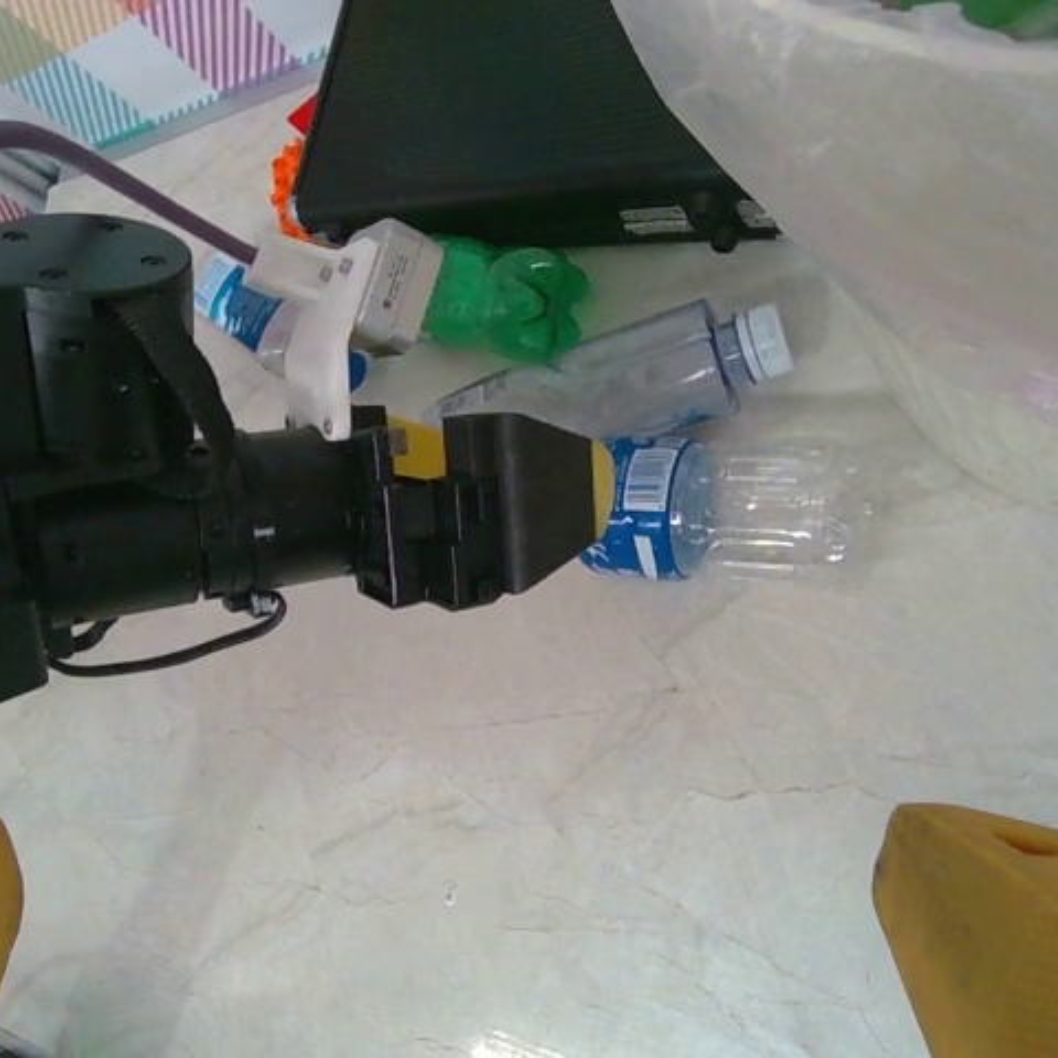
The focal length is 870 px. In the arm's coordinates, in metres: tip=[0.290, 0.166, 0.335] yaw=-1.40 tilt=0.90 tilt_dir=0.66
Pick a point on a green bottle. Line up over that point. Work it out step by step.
Green bottle: pixel (508, 303)
Where the gripper would land: (844, 810)
Gap right in the image ≈ -0.115 m
Gap up in the image ≈ 0.246 m
Image right, in the arm's axes = (cos(yaw), sin(yaw)) = (cos(-1.40), sin(-1.40)) = (0.170, -0.985)
Image up, in the arm's axes = (-sin(yaw), cos(yaw)) = (0.985, 0.170)
Move = gap right · image right + gap up · image up = -0.115 · (0.170, -0.985) + 0.246 · (0.985, 0.170) = (0.223, 0.155) m
Goal = tip + move = (0.290, 0.166) + (0.223, 0.155) = (0.513, 0.321) m
Length of the move = √(0.223² + 0.155²) = 0.272 m
Lined up before the move (within 0.02 m)? 0.272 ≥ 0.02, so no
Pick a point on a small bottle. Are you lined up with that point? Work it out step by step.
Small bottle: pixel (668, 373)
Where the gripper would land: (844, 810)
Gap right in the image ≈ -0.040 m
Gap up in the image ≈ 0.188 m
Image right, in the arm's axes = (cos(yaw), sin(yaw)) = (cos(-1.40), sin(-1.40)) = (0.170, -0.985)
Image up, in the arm's axes = (-sin(yaw), cos(yaw)) = (0.985, 0.170)
Move = gap right · image right + gap up · image up = -0.040 · (0.170, -0.985) + 0.188 · (0.985, 0.170) = (0.178, 0.071) m
Goal = tip + move = (0.290, 0.166) + (0.178, 0.071) = (0.468, 0.237) m
Length of the move = √(0.178² + 0.071²) = 0.192 m
Lined up (within 0.02 m)? 0.192 ≥ 0.02, so no
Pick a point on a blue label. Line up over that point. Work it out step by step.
Blue label: pixel (640, 541)
Where the gripper would land: (844, 810)
Gap right in the image ≈ -0.058 m
Gap up in the image ≈ 0.111 m
Image right, in the arm's axes = (cos(yaw), sin(yaw)) = (cos(-1.40), sin(-1.40)) = (0.170, -0.985)
Image up, in the arm's axes = (-sin(yaw), cos(yaw)) = (0.985, 0.170)
Move = gap right · image right + gap up · image up = -0.058 · (0.170, -0.985) + 0.111 · (0.985, 0.170) = (0.099, 0.076) m
Goal = tip + move = (0.290, 0.166) + (0.099, 0.076) = (0.389, 0.242) m
Length of the move = √(0.099² + 0.076²) = 0.125 m
Lined up before the move (within 0.02 m)? 0.125 ≥ 0.02, so no
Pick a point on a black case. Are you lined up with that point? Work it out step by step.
Black case: pixel (508, 122)
Where the gripper would land: (844, 810)
Gap right in the image ≈ -0.102 m
Gap up in the image ≈ 0.340 m
Image right, in the arm's axes = (cos(yaw), sin(yaw)) = (cos(-1.40), sin(-1.40)) = (0.170, -0.985)
Image up, in the arm's axes = (-sin(yaw), cos(yaw)) = (0.985, 0.170)
Move = gap right · image right + gap up · image up = -0.102 · (0.170, -0.985) + 0.340 · (0.985, 0.170) = (0.318, 0.158) m
Goal = tip + move = (0.290, 0.166) + (0.318, 0.158) = (0.608, 0.324) m
Length of the move = √(0.318² + 0.158²) = 0.355 m
Lined up (within 0.02 m)? 0.355 ≥ 0.02, so no
